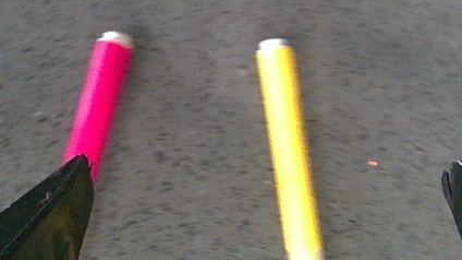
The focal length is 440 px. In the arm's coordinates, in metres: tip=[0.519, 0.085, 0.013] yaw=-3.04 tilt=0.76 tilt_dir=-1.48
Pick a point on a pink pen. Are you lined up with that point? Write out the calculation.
Pink pen: at (111, 57)
Spot straight below the gripper: (240, 174)
Error right in the picture ≈ -0.061 m
Error up in the picture ≈ 0.051 m
Picture right, in the arm's axes = (cos(yaw), sin(yaw)) = (cos(-3.04), sin(-3.04)) = (-0.995, -0.101)
Picture up, in the arm's axes = (-sin(yaw), cos(yaw)) = (0.101, -0.995)
Move = error right × picture right + error up × picture up = -0.061 × (-0.995, -0.101) + 0.051 × (0.101, -0.995) = (0.066, -0.045) m
New position = tip + move = (0.519, 0.085) + (0.066, -0.045) = (0.585, 0.040) m
Distance to move = √(0.066² + (-0.045)²) = 0.080 m
Lined up (within 0.02 m)? 0.080 ≥ 0.02, so no
